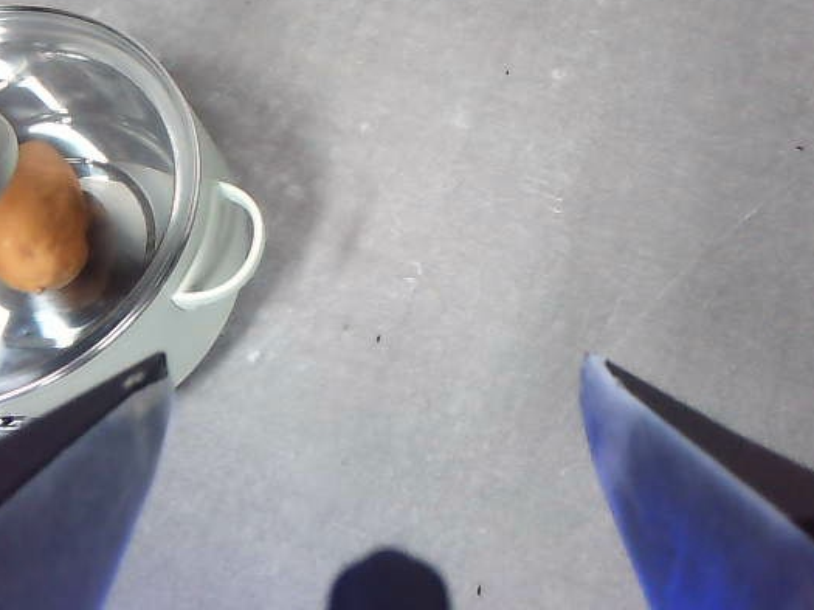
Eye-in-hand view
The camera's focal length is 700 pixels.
To be level with the lid, the gripper must still advance 32.5 cm.
The remaining forward travel before the fingers are even with the potato is 26.4 cm.
Relative to the gripper, the lid is on the left.
From the look of it, the pot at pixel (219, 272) is 39.8 cm from the camera.
